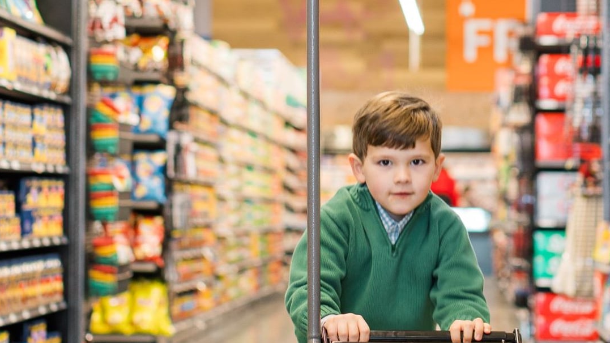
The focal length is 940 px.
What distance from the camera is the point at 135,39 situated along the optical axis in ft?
23.7

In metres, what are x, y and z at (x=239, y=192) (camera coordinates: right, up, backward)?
(-0.73, -0.24, -10.64)

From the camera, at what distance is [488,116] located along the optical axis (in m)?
17.0

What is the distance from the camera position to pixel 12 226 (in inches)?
187

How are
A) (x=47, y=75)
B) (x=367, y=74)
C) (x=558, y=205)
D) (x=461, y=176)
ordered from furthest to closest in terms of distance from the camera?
(x=461, y=176) → (x=367, y=74) → (x=558, y=205) → (x=47, y=75)

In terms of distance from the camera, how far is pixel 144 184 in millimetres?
7177

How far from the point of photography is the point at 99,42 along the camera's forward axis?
607 centimetres

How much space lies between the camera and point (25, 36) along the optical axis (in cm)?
528

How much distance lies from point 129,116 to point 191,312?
2.09 meters

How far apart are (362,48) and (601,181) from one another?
956cm

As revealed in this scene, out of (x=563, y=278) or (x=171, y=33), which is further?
(x=171, y=33)

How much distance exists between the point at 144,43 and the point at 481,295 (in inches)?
216

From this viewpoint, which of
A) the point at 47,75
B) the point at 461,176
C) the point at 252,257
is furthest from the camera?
the point at 461,176

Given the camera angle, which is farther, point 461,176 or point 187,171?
point 461,176

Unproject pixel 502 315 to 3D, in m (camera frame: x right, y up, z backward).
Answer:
(2.10, -1.54, -10.02)

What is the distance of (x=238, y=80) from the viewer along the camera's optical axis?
33.8 ft

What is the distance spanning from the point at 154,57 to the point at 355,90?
921 centimetres

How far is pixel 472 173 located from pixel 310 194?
54.6 ft

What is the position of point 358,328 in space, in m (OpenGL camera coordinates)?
(0.10, -0.30, -1.81)

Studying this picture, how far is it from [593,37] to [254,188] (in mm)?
5942

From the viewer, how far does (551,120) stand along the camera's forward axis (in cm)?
704

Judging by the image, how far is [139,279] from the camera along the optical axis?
738 centimetres
